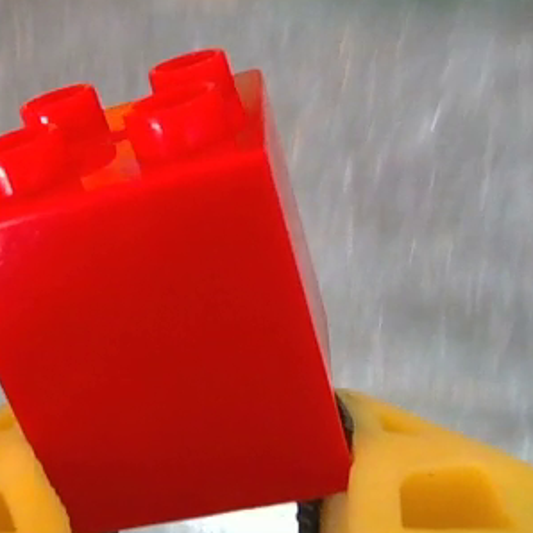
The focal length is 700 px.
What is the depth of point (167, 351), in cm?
6.4
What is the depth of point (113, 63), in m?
0.254
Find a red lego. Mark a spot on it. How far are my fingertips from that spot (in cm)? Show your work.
Where the fingertips would meet: at (215, 430), depth ≈ 9.3 cm
Red lego: at (124, 254), depth ≈ 6.0 cm
Forward = object depth - fingertip depth = 6.0 - 9.3 = -3.3 cm
Right of the fingertips ≈ -0.8 cm
Down from the fingertips ≈ -2.8 cm
Straight-line distance = √(forward² + right² + down²) = √((-3.3)² + (-0.8)² + (-2.8)²) = 4.4 cm
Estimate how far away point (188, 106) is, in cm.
6.0
